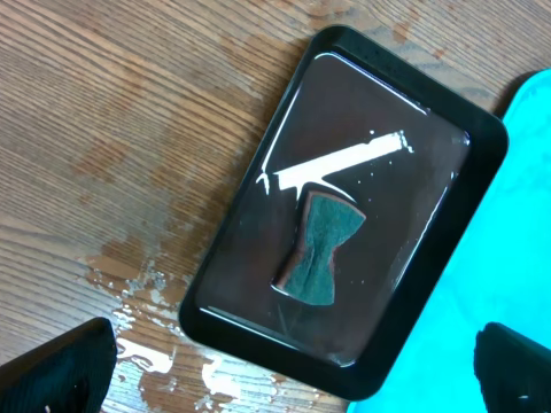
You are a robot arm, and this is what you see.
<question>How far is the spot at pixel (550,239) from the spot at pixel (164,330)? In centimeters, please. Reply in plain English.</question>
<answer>They're about 38.2 centimeters apart.</answer>
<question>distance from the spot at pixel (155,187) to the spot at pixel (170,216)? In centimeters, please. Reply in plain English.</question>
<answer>Looks like 2.7 centimeters.</answer>
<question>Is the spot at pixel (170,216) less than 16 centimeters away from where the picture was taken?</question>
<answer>no</answer>
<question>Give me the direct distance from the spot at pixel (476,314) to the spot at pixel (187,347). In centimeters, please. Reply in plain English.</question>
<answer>approx 28.2 centimeters</answer>
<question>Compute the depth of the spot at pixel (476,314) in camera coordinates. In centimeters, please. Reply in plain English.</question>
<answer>Looks like 36.0 centimeters.</answer>
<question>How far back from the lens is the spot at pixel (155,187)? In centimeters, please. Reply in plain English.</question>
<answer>The depth is 31.7 centimeters.</answer>
